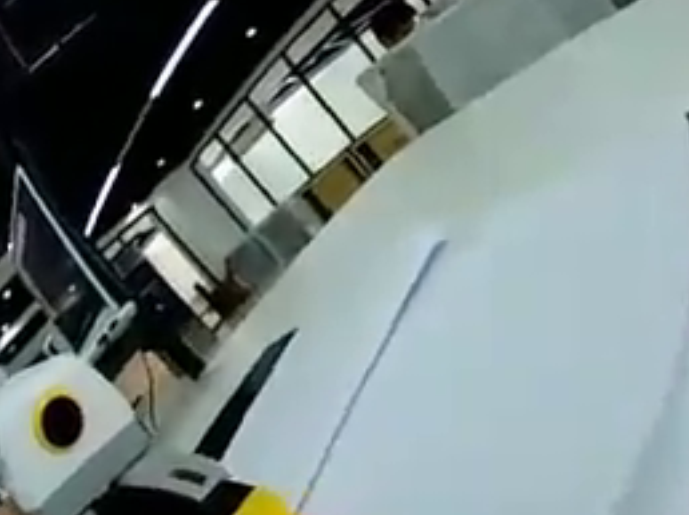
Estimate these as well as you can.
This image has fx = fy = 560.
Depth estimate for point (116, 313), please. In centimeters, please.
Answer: 67.9 cm.
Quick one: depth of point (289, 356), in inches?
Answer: It's roughly 19.3 in from the lens.
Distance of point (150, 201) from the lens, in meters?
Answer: About 5.566 m.
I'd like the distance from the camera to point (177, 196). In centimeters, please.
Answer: It's roughly 550.9 cm from the lens.
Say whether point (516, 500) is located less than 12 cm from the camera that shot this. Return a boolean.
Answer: false
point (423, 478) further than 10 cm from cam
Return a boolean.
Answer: true
